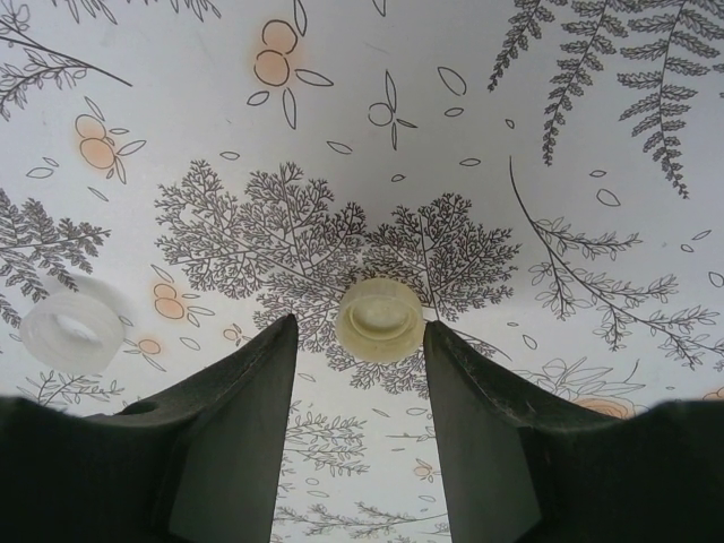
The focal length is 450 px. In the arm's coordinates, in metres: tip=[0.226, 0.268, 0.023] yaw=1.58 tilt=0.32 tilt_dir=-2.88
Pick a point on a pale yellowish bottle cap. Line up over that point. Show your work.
Pale yellowish bottle cap: pixel (382, 320)
Spot straight below the gripper: (361, 312)
Error right in the picture ≈ 0.007 m
Error up in the picture ≈ -0.003 m
Picture right, in the arm's axes = (cos(yaw), sin(yaw)) = (cos(1.58), sin(1.58)) = (-0.009, 1.000)
Picture up, in the arm's axes = (-sin(yaw), cos(yaw)) = (-1.000, -0.009)
Move = error right * picture right + error up * picture up = 0.007 * (-0.009, 1.000) + (-0.003) * (-1.000, -0.009) = (0.003, 0.007) m
Goal = tip + move = (0.226, 0.268) + (0.003, 0.007) = (0.229, 0.275) m
Distance to move = sqrt(0.003^2 + 0.007^2) = 0.008 m
Lined up before moving (within 0.02 m)? 0.008 < 0.02, so yes
